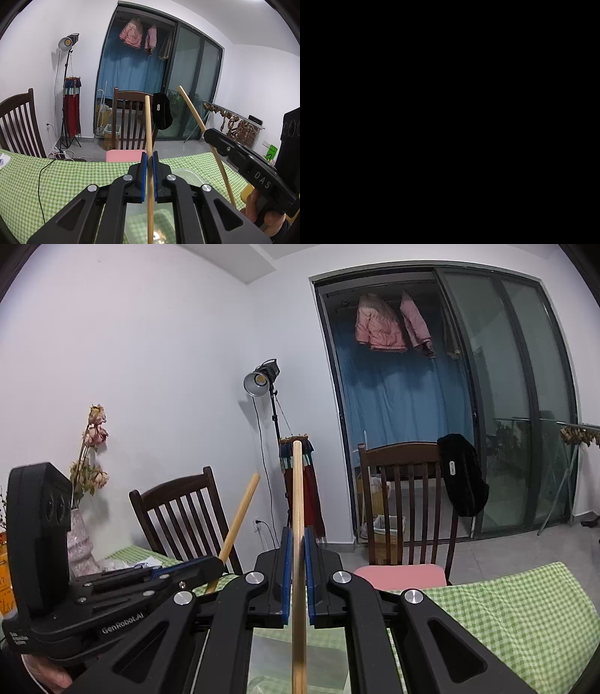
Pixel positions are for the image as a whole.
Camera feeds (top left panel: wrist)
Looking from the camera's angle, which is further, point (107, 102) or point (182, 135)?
point (107, 102)

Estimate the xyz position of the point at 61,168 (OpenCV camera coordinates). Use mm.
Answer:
(-310, 148, 305)

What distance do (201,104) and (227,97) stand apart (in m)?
0.685

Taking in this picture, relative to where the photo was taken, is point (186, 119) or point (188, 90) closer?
point (188, 90)

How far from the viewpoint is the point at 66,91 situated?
3.429ft

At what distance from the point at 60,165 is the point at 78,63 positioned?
1.365 m

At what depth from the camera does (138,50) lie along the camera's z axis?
237.6cm

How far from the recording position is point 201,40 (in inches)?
63.46

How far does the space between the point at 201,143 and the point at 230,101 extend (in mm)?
1184

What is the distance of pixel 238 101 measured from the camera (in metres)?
1.839

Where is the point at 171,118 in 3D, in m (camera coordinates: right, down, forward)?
(0.199, -0.070, 0.979)

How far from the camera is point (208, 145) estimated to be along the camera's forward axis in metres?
2.434

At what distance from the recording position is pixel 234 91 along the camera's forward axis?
187.6cm

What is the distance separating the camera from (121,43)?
217.1cm

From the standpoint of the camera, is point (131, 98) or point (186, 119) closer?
point (131, 98)

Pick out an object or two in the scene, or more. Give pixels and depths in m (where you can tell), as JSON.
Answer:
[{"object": "green checked tablecloth", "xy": [65, 178], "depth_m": 0.277}, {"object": "black cable", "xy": [39, 180]}, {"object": "wooden chopstick", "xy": [148, 122], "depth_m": 0.153}, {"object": "clear plastic container", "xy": [189, 172]}]

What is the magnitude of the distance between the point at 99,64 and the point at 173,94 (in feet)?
4.398

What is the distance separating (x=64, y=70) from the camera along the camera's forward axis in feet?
3.323
